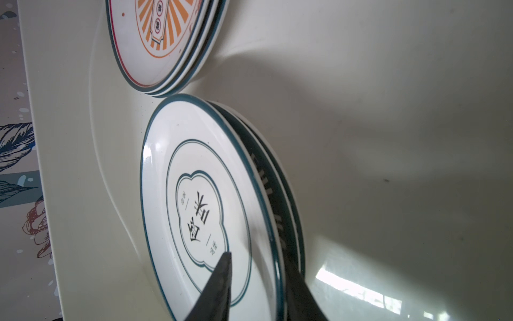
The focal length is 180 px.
Input: Quick question: does the orange sunburst plate near <155, 36> need to move left to line up with the motionless gripper? (Y/N)
Output: N
Input: For reaching the quatrefoil plate near <194, 194>, does the orange sunburst plate near <155, 36> go up or down in the picture?
Output: Down
Input: The quatrefoil plate near <194, 194> fixed: must the gripper move left to align with it? (Y/N)
Output: Y
